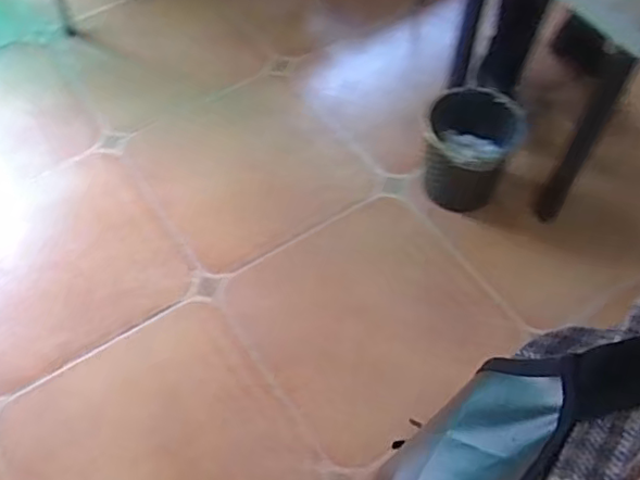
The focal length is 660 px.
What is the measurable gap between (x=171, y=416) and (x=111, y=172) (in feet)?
2.61

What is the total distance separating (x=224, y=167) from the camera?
6.855ft

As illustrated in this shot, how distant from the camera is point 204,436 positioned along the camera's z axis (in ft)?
5.13

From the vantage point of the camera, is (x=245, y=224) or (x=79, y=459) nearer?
(x=79, y=459)

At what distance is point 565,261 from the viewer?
5.984 feet

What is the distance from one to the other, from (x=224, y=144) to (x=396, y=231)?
2.093 feet

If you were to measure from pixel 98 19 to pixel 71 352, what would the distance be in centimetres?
121.5

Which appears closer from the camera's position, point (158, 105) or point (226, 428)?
point (226, 428)

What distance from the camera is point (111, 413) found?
5.120 feet

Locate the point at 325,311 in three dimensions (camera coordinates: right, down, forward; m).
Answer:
(0.015, 0.191, 1.771)

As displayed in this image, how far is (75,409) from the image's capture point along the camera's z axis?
1.55 metres

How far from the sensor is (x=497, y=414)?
34.5 centimetres

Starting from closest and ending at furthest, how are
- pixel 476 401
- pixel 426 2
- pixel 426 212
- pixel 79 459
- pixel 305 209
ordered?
pixel 476 401, pixel 79 459, pixel 426 212, pixel 305 209, pixel 426 2

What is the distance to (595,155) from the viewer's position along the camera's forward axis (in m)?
1.90

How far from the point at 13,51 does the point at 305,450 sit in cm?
190.8

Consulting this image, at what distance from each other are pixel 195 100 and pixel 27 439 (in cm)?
127.8

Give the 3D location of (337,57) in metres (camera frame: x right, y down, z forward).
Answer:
(0.061, -0.638, 2.301)

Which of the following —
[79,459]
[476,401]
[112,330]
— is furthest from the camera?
[112,330]

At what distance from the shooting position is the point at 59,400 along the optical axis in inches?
61.20

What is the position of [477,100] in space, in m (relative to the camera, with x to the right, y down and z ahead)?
(0.433, -0.384, 1.813)

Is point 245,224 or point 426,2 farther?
point 426,2

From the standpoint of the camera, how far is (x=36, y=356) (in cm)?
168.7

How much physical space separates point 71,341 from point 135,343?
8.57 inches
